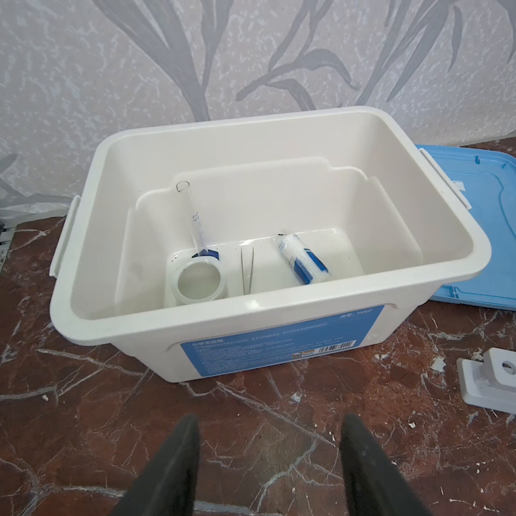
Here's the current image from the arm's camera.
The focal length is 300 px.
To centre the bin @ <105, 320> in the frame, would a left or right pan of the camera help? Left.
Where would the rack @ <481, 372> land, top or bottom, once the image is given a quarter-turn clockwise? Bottom.
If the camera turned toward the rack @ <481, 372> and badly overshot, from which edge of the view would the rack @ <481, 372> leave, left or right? Left.
